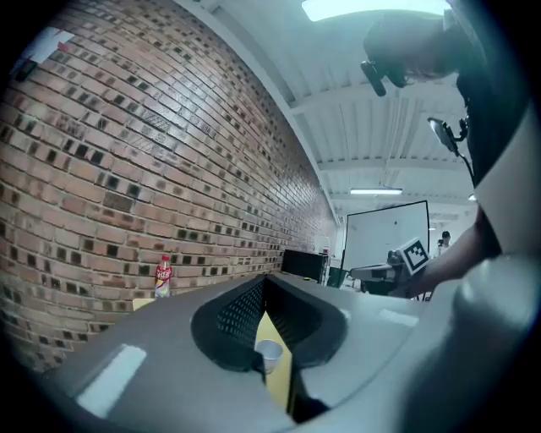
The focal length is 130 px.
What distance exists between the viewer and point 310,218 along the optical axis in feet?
6.79

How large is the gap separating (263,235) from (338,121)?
6.608ft

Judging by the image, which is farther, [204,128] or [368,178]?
[368,178]

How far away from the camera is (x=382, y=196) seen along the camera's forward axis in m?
3.42

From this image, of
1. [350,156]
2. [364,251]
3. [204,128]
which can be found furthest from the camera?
[350,156]

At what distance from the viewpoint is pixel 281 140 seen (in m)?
1.19

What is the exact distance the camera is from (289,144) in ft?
4.37

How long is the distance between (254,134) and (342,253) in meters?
2.02

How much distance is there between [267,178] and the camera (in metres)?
1.02

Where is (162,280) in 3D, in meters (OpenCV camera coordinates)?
(-0.403, 0.255, 0.375)

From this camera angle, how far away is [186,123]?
465 millimetres

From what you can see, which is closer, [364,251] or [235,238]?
[235,238]

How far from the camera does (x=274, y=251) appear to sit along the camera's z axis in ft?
3.77

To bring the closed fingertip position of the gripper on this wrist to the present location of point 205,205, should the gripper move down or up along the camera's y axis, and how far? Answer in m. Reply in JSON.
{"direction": "up", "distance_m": 0.099}

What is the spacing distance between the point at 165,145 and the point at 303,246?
1857 millimetres

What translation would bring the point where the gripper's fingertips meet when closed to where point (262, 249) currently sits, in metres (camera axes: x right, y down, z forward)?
(-0.051, 0.226, 0.887)

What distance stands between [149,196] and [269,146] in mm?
934

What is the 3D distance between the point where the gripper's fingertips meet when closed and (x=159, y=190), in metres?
0.56

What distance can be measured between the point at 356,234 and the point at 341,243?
4.16 metres

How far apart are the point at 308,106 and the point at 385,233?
1.97 m

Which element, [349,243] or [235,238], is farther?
[349,243]

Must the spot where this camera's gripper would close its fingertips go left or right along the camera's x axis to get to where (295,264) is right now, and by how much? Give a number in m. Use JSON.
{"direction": "right", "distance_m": 0.264}

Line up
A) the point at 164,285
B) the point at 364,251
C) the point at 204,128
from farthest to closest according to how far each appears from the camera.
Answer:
the point at 364,251 → the point at 204,128 → the point at 164,285

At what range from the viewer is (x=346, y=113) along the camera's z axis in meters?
1.38

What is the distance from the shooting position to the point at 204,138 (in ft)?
1.81

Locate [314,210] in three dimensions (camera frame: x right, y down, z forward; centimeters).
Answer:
(82.6, -7.2, 220.9)

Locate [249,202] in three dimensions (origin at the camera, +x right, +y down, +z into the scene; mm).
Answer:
(-123, -79, 860)
